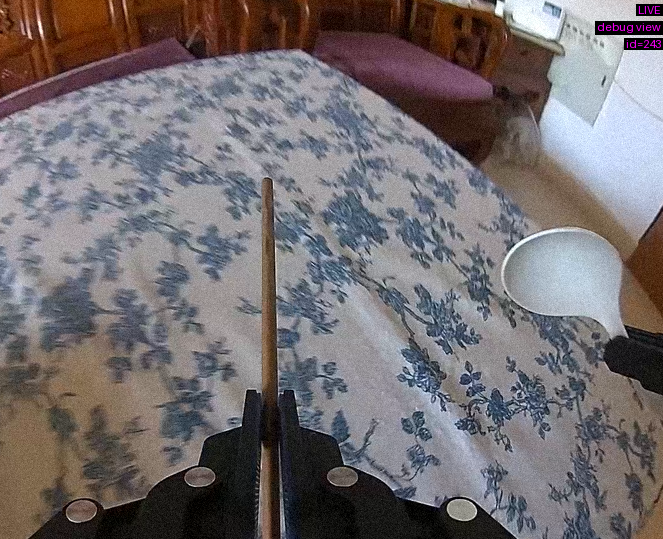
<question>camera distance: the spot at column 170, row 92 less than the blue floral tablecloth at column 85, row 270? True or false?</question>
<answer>False</answer>
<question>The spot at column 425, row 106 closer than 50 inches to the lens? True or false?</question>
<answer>True</answer>
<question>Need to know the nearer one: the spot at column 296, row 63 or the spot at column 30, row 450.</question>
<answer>The spot at column 30, row 450</answer>
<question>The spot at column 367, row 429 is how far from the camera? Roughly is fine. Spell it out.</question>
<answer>Eight inches</answer>
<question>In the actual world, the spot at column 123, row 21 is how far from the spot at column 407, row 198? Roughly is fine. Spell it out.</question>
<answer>Forty-three inches</answer>
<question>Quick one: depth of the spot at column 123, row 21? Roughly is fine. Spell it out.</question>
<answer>Thirty-four inches</answer>
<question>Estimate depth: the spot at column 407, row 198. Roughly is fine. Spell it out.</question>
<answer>Fourteen inches</answer>
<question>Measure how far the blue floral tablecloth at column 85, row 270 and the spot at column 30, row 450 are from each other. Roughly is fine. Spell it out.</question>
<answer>Five inches</answer>
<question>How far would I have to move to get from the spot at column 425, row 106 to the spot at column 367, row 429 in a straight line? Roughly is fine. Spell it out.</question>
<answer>Thirty-seven inches</answer>
